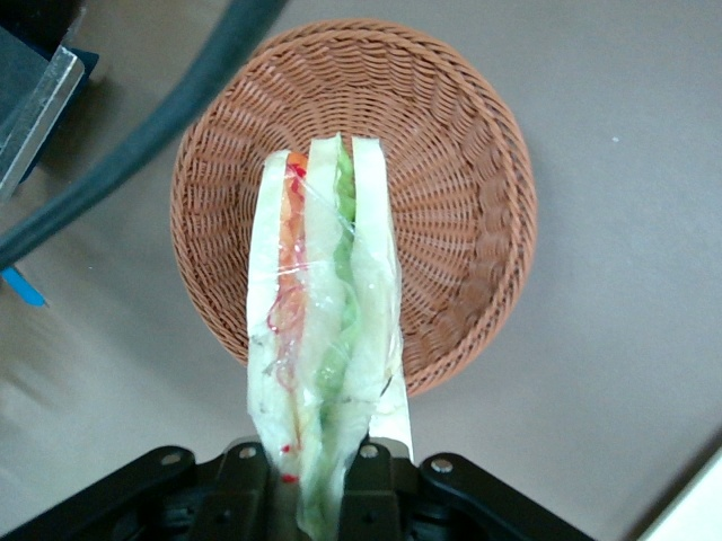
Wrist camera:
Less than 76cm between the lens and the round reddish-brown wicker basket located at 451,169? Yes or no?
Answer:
Yes.
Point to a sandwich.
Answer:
325,327
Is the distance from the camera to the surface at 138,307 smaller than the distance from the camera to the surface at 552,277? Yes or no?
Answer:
No.
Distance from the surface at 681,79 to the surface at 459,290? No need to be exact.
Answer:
21cm.
